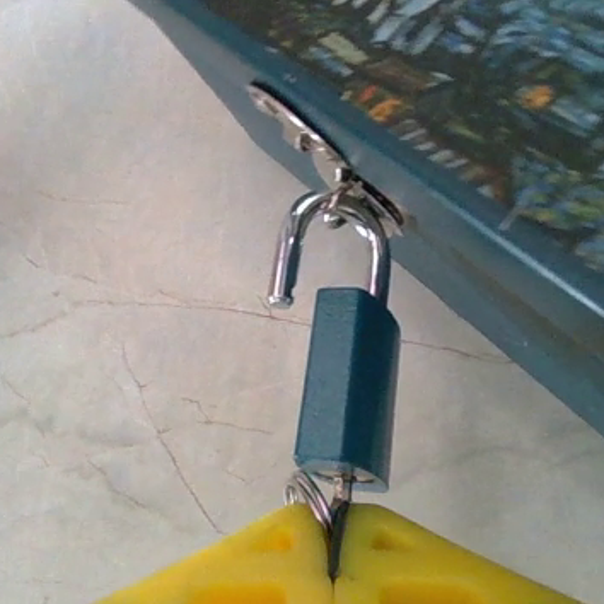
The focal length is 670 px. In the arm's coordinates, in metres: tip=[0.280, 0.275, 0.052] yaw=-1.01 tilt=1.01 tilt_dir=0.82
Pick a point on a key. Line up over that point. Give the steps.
Key: pixel (336, 511)
Spot straight below the gripper: (419, 575)
Offset right in the picture ≈ 0.004 m
Offset up in the picture ≈ 0.004 m
Picture right, in the arm's axes = (cos(yaw), sin(yaw)) = (cos(-1.01), sin(-1.01)) = (0.532, -0.847)
Picture up, in the arm's axes = (-sin(yaw), cos(yaw)) = (0.847, 0.532)
Move = offset right × picture right + offset up × picture up = 0.004 × (0.532, -0.847) + 0.004 × (0.847, 0.532) = (0.006, -0.001) m
New position = tip + move = (0.280, 0.275) + (0.006, -0.001) = (0.286, 0.274) m
Length of the move = √(0.006² + (-0.001)²) = 0.006 m
Lined up before the move (within 0.02 m)? 0.006 < 0.02, so yes
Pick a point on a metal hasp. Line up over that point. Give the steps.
Metal hasp: pixel (331, 180)
Spot straight below the gripper: (419, 575)
Offset right in the picture ≈ 0.005 m, after correcting for the viewing angle (in raw pixels, the point is left of the landing spot)
Offset up in the picture ≈ 0.053 m
Picture right, in the arm's axes = (cos(yaw), sin(yaw)) = (cos(-1.01), sin(-1.01)) = (0.532, -0.847)
Picture up, in the arm's axes = (-sin(yaw), cos(yaw)) = (0.847, 0.532)
Move = offset right × picture right + offset up × picture up = 0.005 × (0.532, -0.847) + 0.053 × (0.847, 0.532) = (0.048, 0.024) m
New position = tip + move = (0.280, 0.275) + (0.048, 0.024) = (0.328, 0.299) m
Length of the move = √(0.048² + 0.024²) = 0.054 m
Lined up before the move (within 0.02 m)? 0.054 ≥ 0.02, so no
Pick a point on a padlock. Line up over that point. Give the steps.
Padlock: pixel (348, 384)
Spot straight below the gripper: (419, 575)
Offset right in the picture ≈ 0.007 m, after correcting for the viewing angle (in raw pixels, the point is left of the landing spot)
Offset up in the picture ≈ 0.019 m
Picture right, in the arm's axes = (cos(yaw), sin(yaw)) = (cos(-1.01), sin(-1.01)) = (0.532, -0.847)
Picture up, in the arm's axes = (-sin(yaw), cos(yaw)) = (0.847, 0.532)
Move = offset right × picture right + offset up × picture up = 0.007 × (0.532, -0.847) + 0.019 × (0.847, 0.532) = (0.020, 0.004) m
New position = tip + move = (0.280, 0.275) + (0.020, 0.004) = (0.300, 0.279) m
Length of the move = √(0.020² + 0.004²) = 0.02040 m
Lined up before the move (within 0.02 m)? 0.02040 ≥ 0.02, so no
